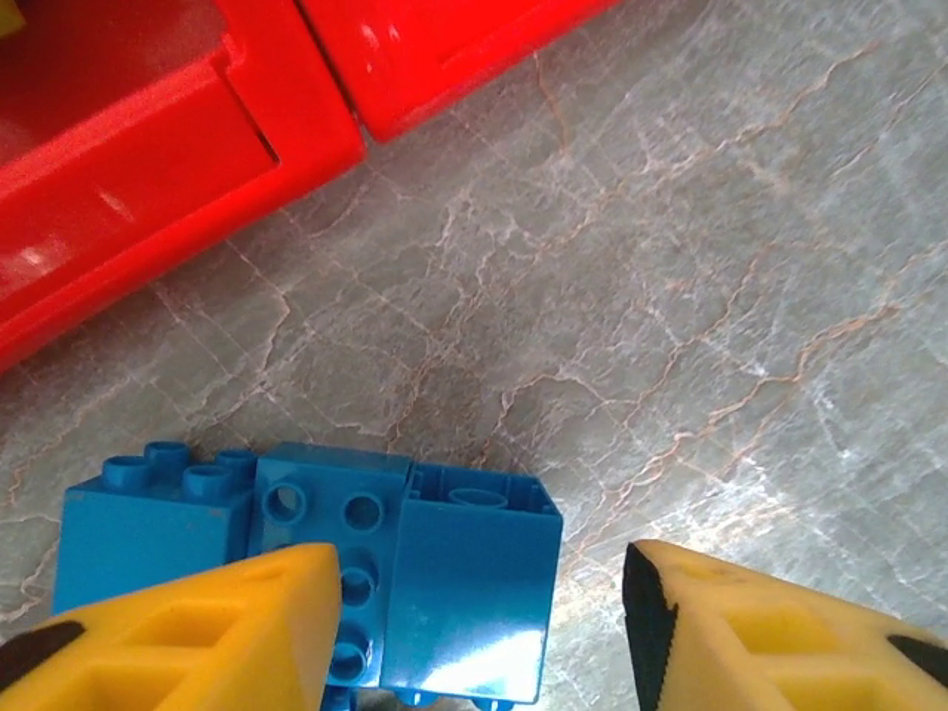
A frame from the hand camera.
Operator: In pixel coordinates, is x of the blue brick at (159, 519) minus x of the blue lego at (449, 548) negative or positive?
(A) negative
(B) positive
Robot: (A) negative
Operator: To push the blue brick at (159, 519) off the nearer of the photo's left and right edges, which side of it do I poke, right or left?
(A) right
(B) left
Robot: (A) right
